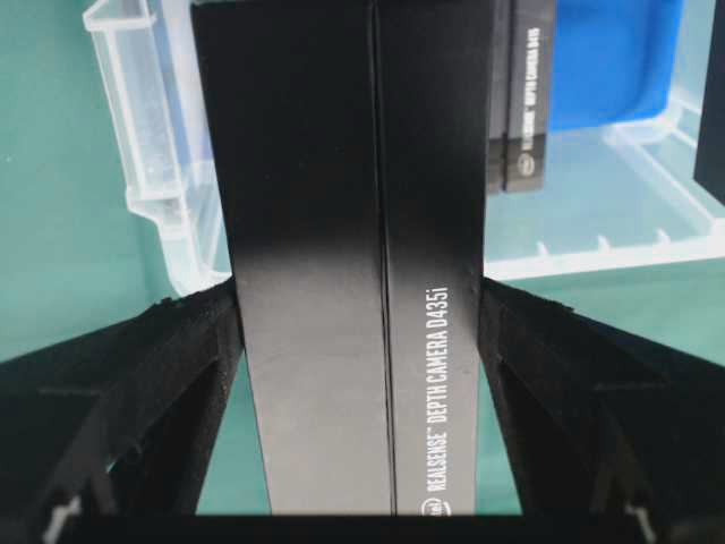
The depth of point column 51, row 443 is 8.9 centimeters.
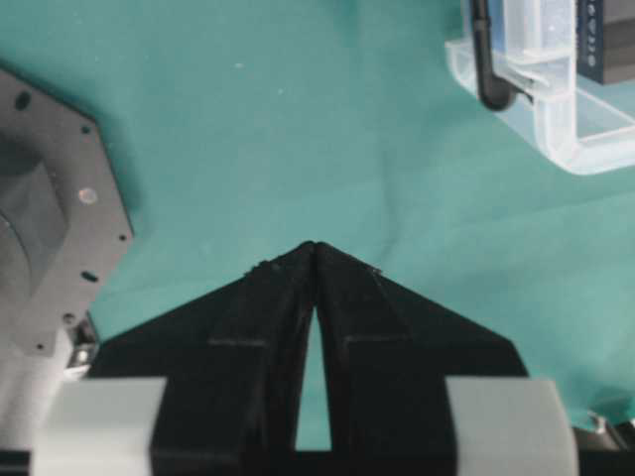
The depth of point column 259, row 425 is 9.0 centimeters.
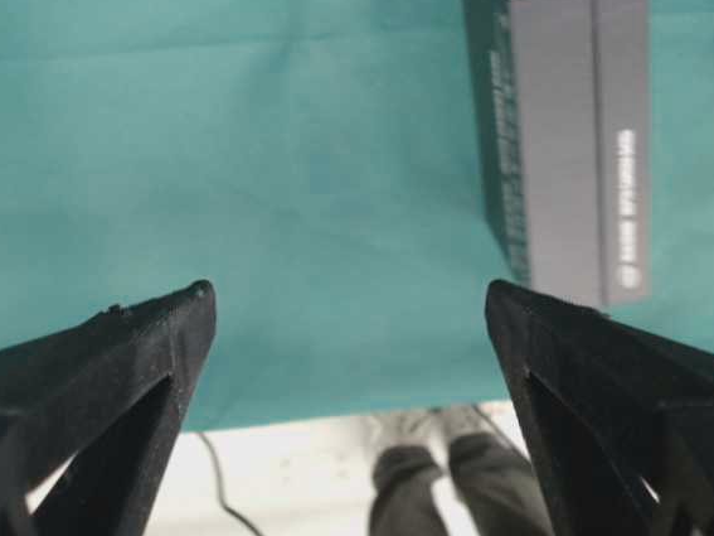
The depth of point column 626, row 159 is 32.3 centimeters.
